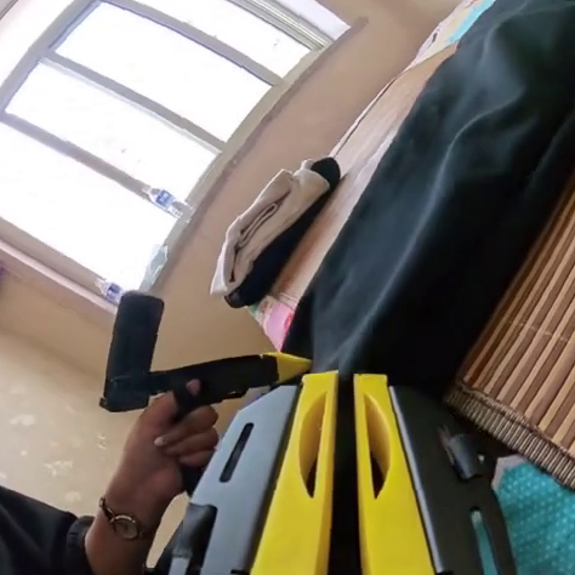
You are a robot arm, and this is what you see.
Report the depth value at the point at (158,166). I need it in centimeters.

179.3 cm

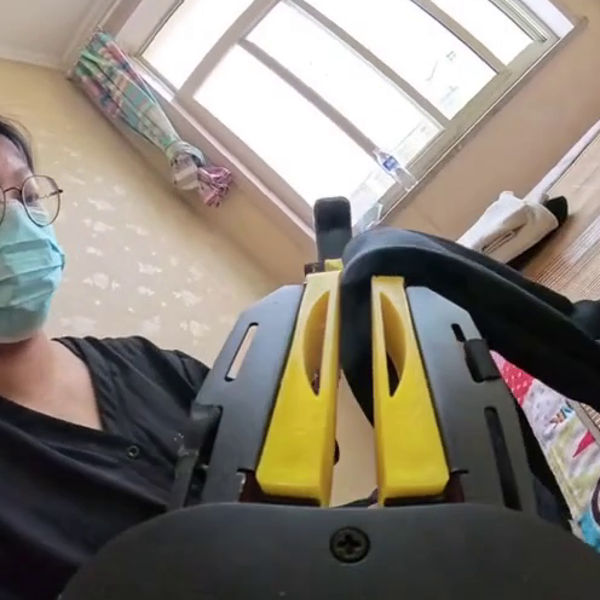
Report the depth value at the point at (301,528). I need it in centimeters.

4.9 cm

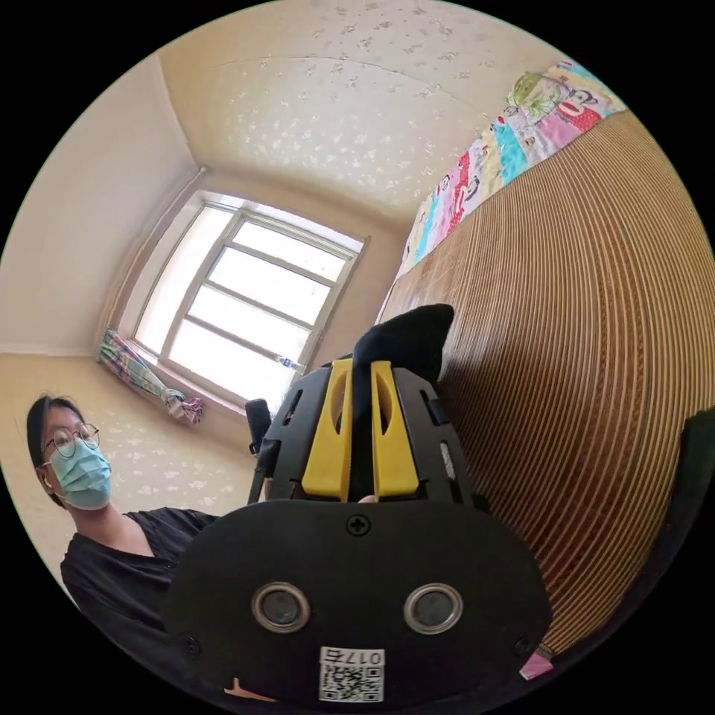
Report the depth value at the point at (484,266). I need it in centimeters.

45.2 cm

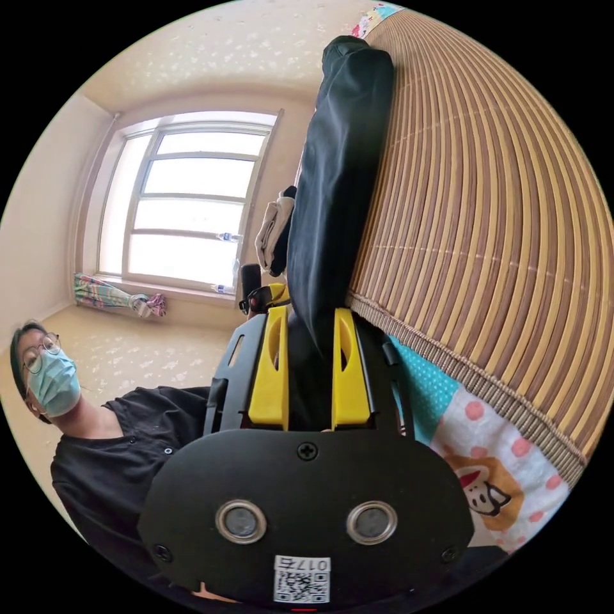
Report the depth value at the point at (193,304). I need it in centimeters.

161.5 cm

